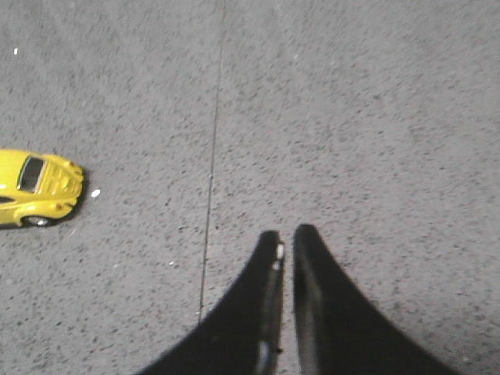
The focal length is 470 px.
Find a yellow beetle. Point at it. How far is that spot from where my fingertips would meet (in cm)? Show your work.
Where the fingertips would meet: pixel (297, 263), depth ≈ 11.7 cm
Yellow beetle: pixel (33, 189), depth ≈ 29.9 cm
Forward = object depth − fingertip depth = 29.9 − 11.7 = 18.2 cm
Right of the fingertips ≈ -16.2 cm
Down from the fingertips ≈ 0.2 cm
Straight-line distance = √(forward² + right² + down²) = √(18.2² + (-16.2)² + 0.2²) = 24.4 cm
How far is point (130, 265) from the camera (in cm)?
28.8
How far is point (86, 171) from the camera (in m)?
0.339
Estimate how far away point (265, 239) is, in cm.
10.5
